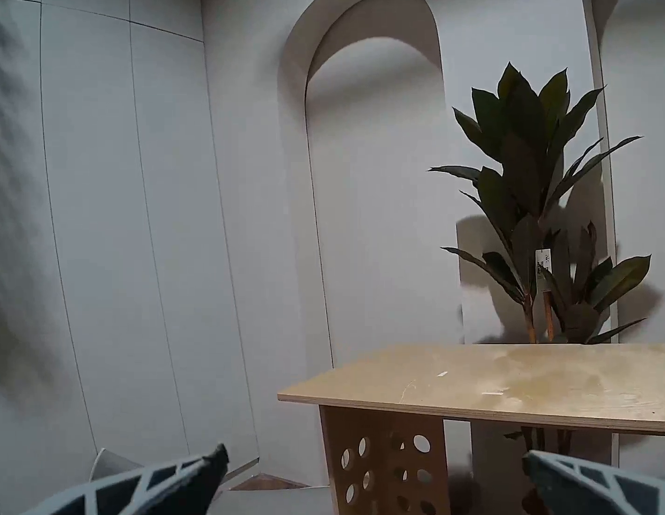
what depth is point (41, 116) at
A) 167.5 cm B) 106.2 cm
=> A)
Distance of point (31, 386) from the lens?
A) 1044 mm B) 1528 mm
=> B)
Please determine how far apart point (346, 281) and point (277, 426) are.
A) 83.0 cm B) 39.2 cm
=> A)
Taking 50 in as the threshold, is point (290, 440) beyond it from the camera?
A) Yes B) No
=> A)
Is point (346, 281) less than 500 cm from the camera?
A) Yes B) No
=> A)
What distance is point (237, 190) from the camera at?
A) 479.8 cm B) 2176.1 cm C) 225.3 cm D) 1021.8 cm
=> C)
